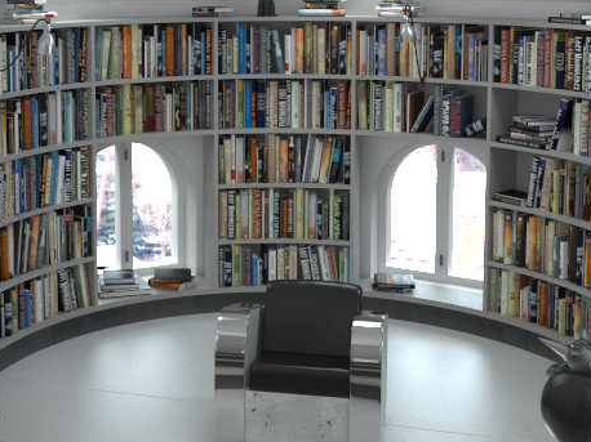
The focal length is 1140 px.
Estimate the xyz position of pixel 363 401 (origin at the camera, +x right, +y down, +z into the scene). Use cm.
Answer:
(32, 86, 577)

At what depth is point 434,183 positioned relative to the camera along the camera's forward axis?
100 feet

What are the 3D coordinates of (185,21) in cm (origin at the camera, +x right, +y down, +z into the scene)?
(-73, -133, 755)

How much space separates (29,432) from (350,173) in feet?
9.80

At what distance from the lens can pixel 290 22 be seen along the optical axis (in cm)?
802

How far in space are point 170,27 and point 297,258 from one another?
1.96 m

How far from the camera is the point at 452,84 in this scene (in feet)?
25.3

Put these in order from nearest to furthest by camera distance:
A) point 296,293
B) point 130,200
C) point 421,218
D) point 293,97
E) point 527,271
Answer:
1. point 296,293
2. point 527,271
3. point 293,97
4. point 130,200
5. point 421,218

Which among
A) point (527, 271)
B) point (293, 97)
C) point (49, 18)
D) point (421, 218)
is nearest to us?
point (49, 18)

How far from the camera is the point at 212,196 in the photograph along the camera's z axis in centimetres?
796

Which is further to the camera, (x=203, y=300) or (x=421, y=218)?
(x=421, y=218)

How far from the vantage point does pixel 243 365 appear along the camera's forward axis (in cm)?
581

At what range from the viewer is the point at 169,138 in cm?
805

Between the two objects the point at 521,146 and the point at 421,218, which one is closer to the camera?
the point at 521,146

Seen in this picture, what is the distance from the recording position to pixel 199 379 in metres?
6.84

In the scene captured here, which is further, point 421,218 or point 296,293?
point 421,218

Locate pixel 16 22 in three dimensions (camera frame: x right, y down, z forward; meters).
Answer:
(-1.71, -1.21, 6.82)

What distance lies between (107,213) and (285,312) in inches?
808

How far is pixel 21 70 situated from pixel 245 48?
5.61 ft

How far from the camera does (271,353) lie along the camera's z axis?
6151 millimetres

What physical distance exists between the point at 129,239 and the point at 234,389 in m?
5.70

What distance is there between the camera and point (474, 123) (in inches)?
297

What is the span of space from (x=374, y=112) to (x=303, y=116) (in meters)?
0.52
